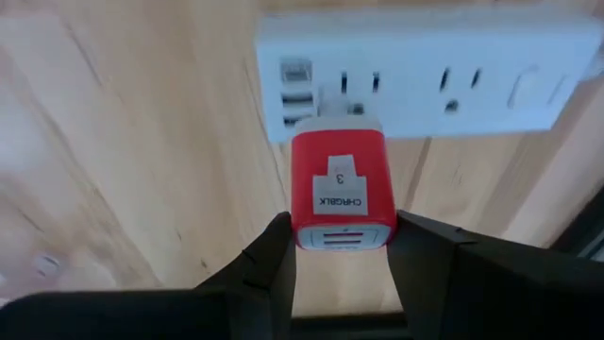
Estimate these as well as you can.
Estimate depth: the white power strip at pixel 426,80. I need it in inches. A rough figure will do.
From where the picture was taken, the white power strip at pixel 426,80 is about 5 inches away.
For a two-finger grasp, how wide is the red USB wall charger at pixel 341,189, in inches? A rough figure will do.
In reality, the red USB wall charger at pixel 341,189 is 1 inch wide.
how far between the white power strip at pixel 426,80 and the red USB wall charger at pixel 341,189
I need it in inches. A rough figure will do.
The estimated distance from the red USB wall charger at pixel 341,189 to the white power strip at pixel 426,80 is 3 inches.
